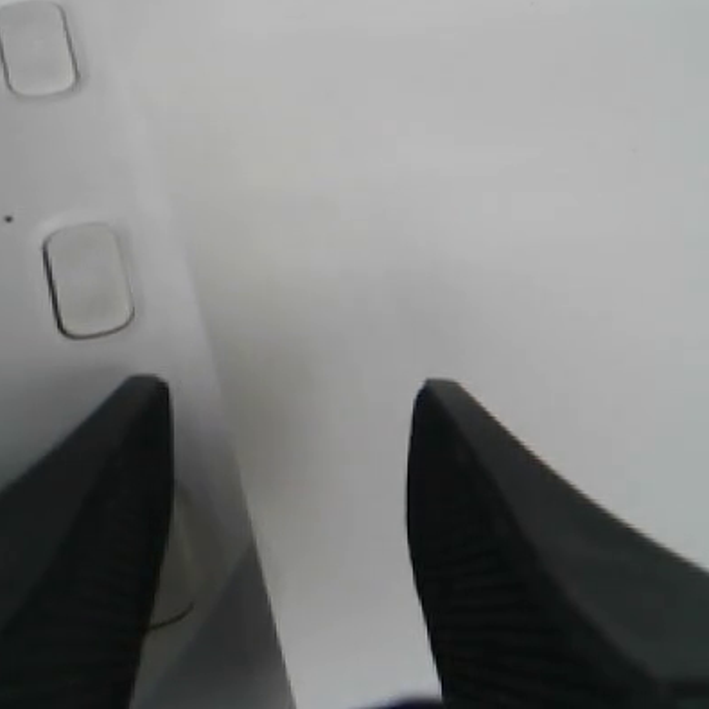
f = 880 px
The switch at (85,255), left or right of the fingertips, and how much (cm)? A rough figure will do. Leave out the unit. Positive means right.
-3

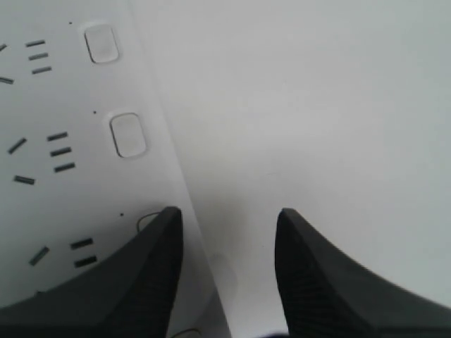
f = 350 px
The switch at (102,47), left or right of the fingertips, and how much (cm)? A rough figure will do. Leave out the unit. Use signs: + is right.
-5

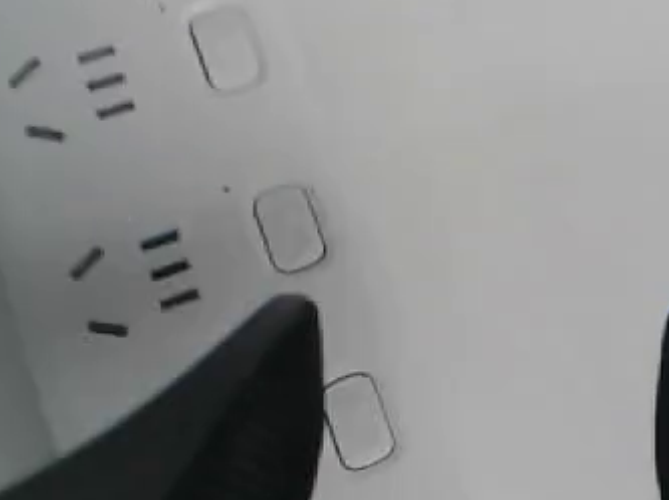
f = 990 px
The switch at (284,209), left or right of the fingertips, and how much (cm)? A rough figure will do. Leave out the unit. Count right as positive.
-4

